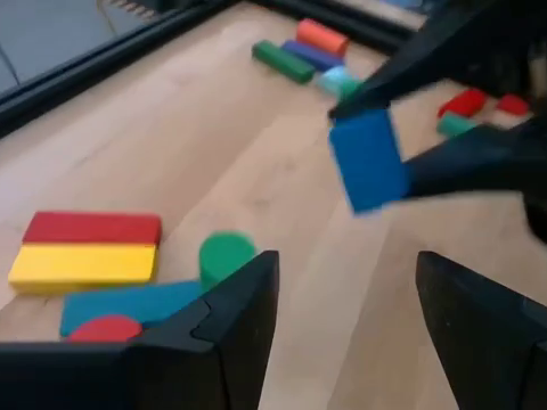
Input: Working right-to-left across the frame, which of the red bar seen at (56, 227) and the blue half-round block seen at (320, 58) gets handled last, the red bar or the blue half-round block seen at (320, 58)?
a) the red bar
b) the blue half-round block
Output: a
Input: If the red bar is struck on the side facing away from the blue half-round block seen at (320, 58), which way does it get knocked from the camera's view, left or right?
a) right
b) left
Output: a
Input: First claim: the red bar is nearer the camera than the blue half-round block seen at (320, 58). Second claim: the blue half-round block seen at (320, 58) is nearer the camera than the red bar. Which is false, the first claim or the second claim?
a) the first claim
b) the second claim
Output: b
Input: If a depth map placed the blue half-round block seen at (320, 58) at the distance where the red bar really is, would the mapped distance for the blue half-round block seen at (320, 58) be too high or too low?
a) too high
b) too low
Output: b
